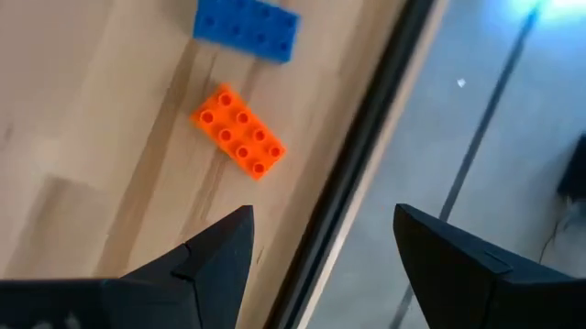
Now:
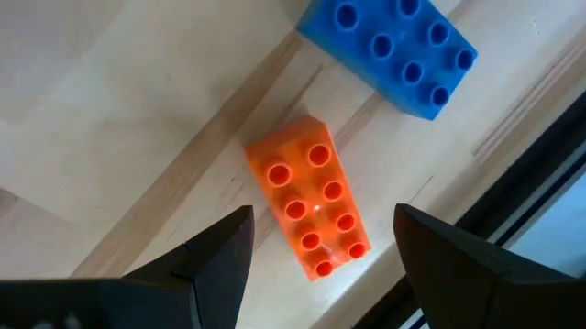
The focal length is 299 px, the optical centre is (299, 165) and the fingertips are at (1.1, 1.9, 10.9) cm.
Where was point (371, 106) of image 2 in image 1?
[256, 68]
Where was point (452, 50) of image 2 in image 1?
[279, 19]
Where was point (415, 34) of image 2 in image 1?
[253, 16]
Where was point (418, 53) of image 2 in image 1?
[260, 27]
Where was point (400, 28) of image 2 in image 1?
[244, 17]
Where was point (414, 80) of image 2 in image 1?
[263, 42]
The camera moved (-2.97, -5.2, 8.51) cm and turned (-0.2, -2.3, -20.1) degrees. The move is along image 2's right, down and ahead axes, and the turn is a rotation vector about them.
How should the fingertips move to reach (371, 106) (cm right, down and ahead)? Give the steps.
Match in image 1: (256, 68)
Lens distortion: small
With the camera's turn undone = (256, 68) rotated by (0.2, 2.3, 20.1) degrees = (304, 60)
Shift in x = 304 - 371 = -67 px
Pixels from centre = 304 - 299 = 5 px
Depth = (focal length * move right - pixels from centre * move ahead) / shift = (299 * (-2.97) - 5 * 8.51) / (-67) = (-888.03 - 42.55) / (-67) = -930.58 / (-67) = 13.9 cm
Right of the camera = (x - centre x) * depth / focal length = (371 - 299) * 13.9 / 299 = 3.3 cm
Down from the camera = (y - centre y) * depth / focal length = (106 - 165) * 13.9 / 299 = -2.7 cm
Offset = (right, down, depth) - fingertips = (3.3, -2.7, 13.9) - (1.1, 1.9, 10.9) = (2.2, -4.6, 3.0) cm
Between the fingers? no
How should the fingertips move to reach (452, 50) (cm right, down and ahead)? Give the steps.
Match in image 1: (279, 19)
Lens distortion: small
With the camera's turn undone = (279, 19) rotated by (0.2, 2.3, 20.1) degrees = (342, 22)
Shift in x = 342 - 452 = -110 px
Pixels from centre = 342 - 299 = 43 px
Depth = (focal length * move right - pixels from centre * move ahead) / shift = (299 * (-2.97) - 43 * 8.51) / (-110) = (-888.03 - 365.93) / (-110) = -1253.96 / (-110) = 11.4 cm
Right of the camera = (x - centre x) * depth / focal length = (452 - 299) * 11.4 / 299 = 5.8 cm
Down from the camera = (y - centre y) * depth / focal length = (50 - 165) * 11.4 / 299 = -4.4 cm
Offset = (right, down, depth) - fingertips = (5.8, -4.4, 11.4) - (1.1, 1.9, 10.9) = (4.7, -6.3, 0.5) cm
Between the fingers? no
